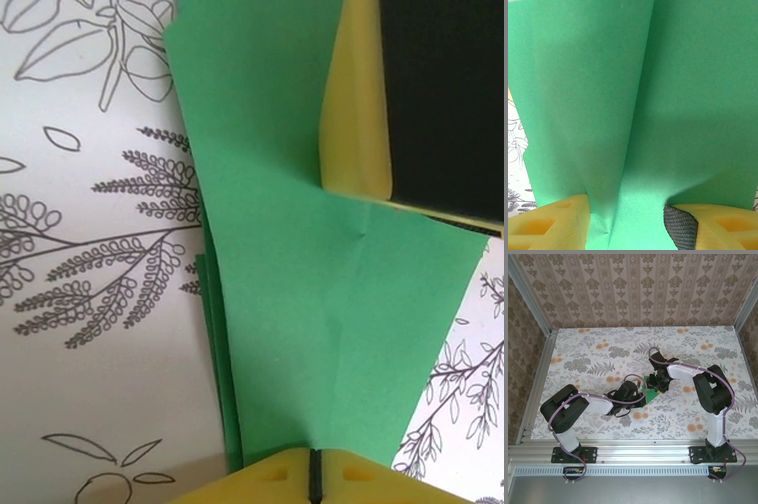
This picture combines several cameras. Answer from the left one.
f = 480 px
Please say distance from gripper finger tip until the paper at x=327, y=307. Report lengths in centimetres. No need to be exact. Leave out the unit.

3

